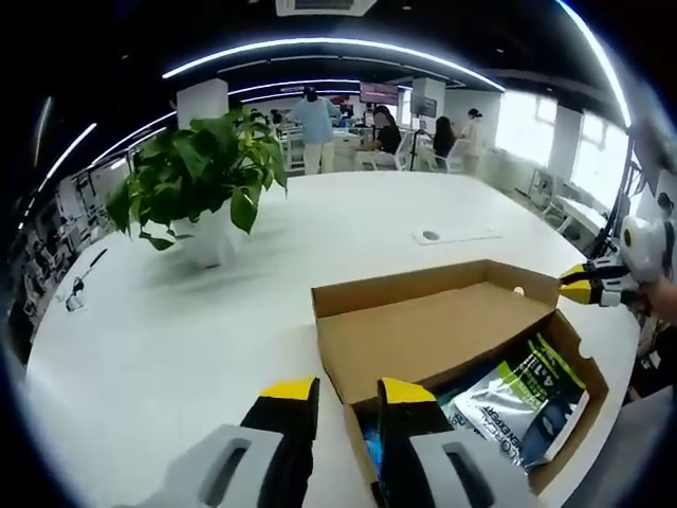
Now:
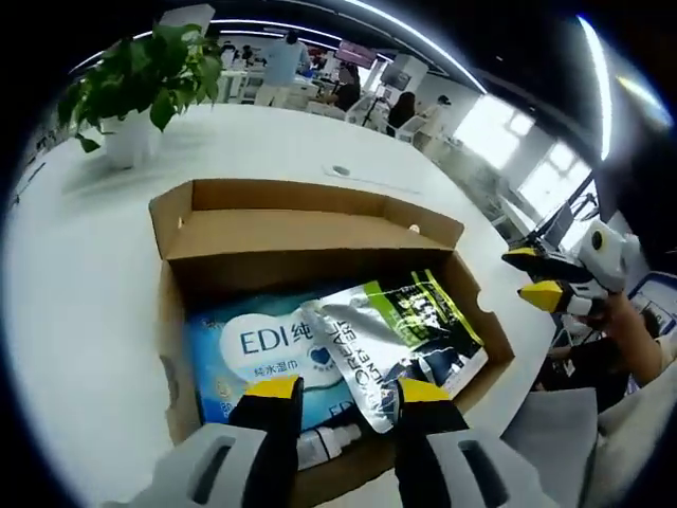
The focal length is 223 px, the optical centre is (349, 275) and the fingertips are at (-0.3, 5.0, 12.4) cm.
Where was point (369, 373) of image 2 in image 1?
[510, 441]
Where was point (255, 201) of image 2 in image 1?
[373, 300]
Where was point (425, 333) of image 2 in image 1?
[545, 395]
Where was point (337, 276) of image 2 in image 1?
[477, 368]
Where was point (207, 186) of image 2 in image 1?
[327, 294]
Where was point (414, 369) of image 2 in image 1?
[539, 427]
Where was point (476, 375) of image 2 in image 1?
[581, 415]
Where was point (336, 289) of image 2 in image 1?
[478, 377]
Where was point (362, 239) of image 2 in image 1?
[487, 326]
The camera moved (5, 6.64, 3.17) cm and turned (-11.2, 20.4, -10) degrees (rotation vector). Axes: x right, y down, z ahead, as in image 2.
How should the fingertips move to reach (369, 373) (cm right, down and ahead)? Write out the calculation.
Match in image 1: (510, 441)
Lens distortion: too large to triangulate
Depth ≈ 14.9 cm
Right of the camera ≈ 1.5 cm
Down from the camera ≈ 7.1 cm
From the fingertips = (right, down, depth) − fingertips = (1.5, 7.1, 14.9) − (-0.3, 5.0, 12.4) = (1.8, 2.1, 2.5) cm
Between the fingers? no
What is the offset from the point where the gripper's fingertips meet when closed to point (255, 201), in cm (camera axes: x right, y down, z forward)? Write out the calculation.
Match in image 1: (373, 300)
Lens distortion: too large to triangulate
Depth ≈ 25.3 cm
Right of the camera ≈ -11.8 cm
Down from the camera ≈ -9.3 cm
From the fingertips = (right, down, depth) − fingertips = (-11.8, -9.3, 25.3) − (-0.3, 5.0, 12.4) = (-11.5, -14.3, 12.9) cm
Between the fingers? no
